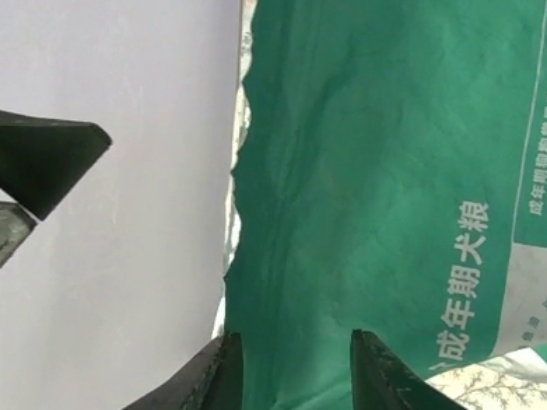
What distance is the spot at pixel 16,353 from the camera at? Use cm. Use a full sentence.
Relative to the camera, the spot at pixel 16,353 sits at a depth of 83.1 cm.
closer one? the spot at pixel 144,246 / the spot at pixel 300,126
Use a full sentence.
Looking at the spot at pixel 144,246 and the spot at pixel 300,126, what sits nearer the lens is the spot at pixel 300,126.
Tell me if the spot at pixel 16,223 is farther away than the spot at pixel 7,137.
No
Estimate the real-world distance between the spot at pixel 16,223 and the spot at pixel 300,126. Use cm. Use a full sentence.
The 3D distance between the spot at pixel 16,223 and the spot at pixel 300,126 comes to 14.7 cm.
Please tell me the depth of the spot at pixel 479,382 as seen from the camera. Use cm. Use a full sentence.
The spot at pixel 479,382 appears at a camera distance of 50.5 cm.
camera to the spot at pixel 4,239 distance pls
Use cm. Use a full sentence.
The spot at pixel 4,239 is at a depth of 24.4 cm.
